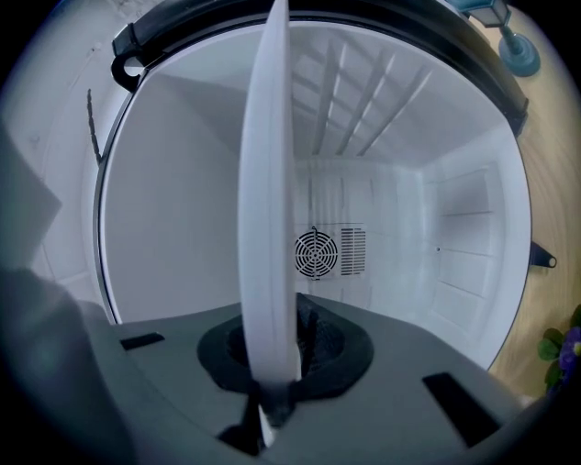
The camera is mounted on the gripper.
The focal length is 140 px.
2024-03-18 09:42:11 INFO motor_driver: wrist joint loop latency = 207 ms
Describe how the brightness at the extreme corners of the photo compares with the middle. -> Much darker, nearly black
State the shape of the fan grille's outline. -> Round, like a circle
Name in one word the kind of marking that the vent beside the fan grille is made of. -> Slots
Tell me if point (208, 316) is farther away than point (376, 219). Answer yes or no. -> No
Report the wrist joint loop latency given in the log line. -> The wrist joint loop latency is 207 ms.
